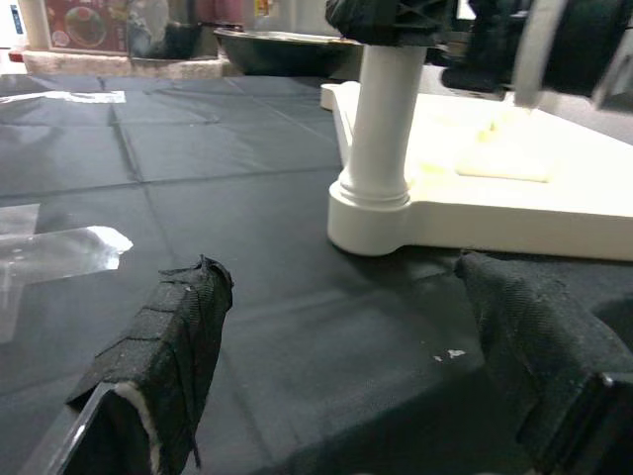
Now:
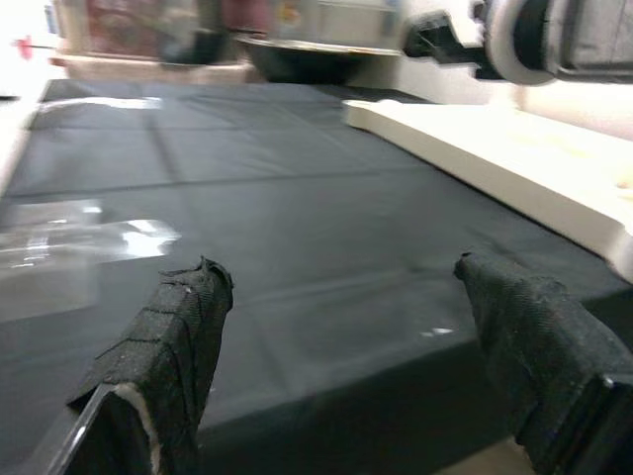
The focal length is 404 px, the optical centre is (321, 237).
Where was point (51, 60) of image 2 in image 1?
[11, 57]
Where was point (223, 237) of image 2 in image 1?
[189, 245]
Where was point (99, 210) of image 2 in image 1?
[42, 217]
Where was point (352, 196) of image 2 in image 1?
hidden
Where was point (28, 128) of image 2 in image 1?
out of view
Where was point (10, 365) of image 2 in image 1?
out of view
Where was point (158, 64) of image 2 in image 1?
[128, 60]
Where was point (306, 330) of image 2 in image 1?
[289, 357]
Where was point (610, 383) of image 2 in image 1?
on the gripper
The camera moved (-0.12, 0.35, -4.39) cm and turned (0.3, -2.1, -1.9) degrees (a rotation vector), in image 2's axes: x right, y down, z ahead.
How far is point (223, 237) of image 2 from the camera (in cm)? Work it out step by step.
In image 1: (189, 245)
Lens distortion: small
Without the rotation = (189, 245) rotated by (-0.3, 2.1, 1.9) degrees = (205, 243)
Disparity in x = 205 - 223 = -18 px
Pixels from centre = 205 - 321 = -116 px
Depth = (focal length * move right - pixels from centre * move ahead) / disparity = (404 * (-0.12) - (-116) * (-4.39)) / (-18) = (-48.48 - 509.24) / (-18) = -557.72 / (-18) = 31.0 cm
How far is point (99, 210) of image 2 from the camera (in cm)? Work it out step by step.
In image 1: (42, 217)
Lens distortion: small
Without the rotation = (42, 217) rotated by (-0.3, 2.1, 1.9) degrees = (64, 211)
Disparity in x = 64 - 99 = -35 px
Pixels from centre = 64 - 321 = -257 px
Depth = (focal length * move right - pixels from centre * move ahead) / disparity = (404 * (-0.12) - (-257) * (-4.39)) / (-35) = (-48.48 - 1128.23) / (-35) = -1176.71 / (-35) = 33.6 cm
